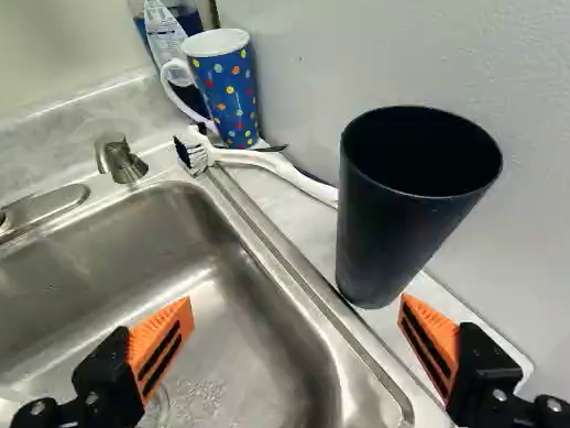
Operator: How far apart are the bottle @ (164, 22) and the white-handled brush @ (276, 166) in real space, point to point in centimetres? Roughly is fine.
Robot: 24 centimetres
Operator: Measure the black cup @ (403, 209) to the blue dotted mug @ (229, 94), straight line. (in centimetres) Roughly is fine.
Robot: 32 centimetres
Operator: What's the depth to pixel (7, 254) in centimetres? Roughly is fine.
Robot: 35 centimetres
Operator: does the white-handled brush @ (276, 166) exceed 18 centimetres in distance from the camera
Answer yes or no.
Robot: Yes
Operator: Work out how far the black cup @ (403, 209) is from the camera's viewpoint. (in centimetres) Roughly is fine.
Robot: 14 centimetres
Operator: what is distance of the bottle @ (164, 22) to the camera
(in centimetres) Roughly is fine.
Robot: 37 centimetres
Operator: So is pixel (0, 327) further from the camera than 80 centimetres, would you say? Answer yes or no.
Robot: No
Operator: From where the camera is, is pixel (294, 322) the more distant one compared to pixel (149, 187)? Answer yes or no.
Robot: No
